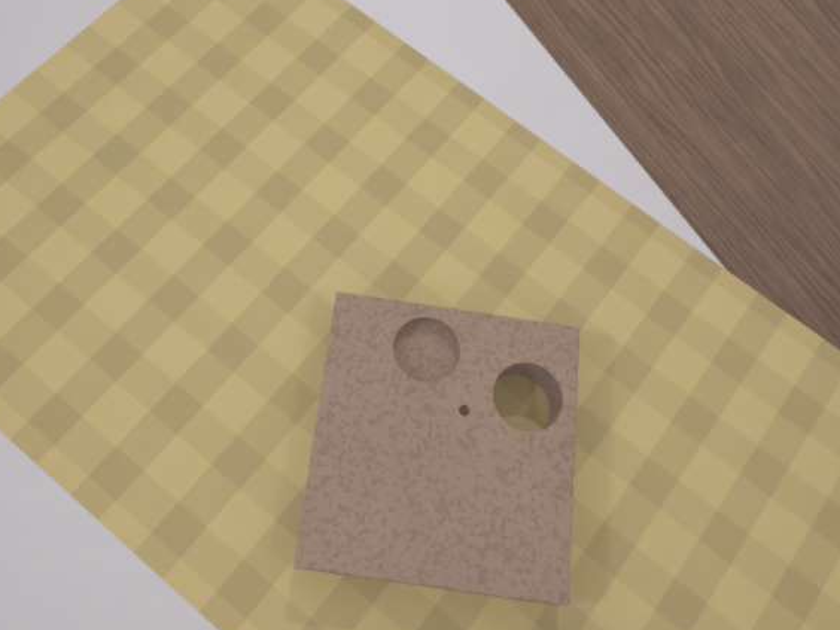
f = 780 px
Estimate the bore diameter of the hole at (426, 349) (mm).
26

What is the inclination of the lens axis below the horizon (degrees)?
69

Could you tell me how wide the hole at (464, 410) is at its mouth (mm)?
4

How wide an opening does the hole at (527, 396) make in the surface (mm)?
27

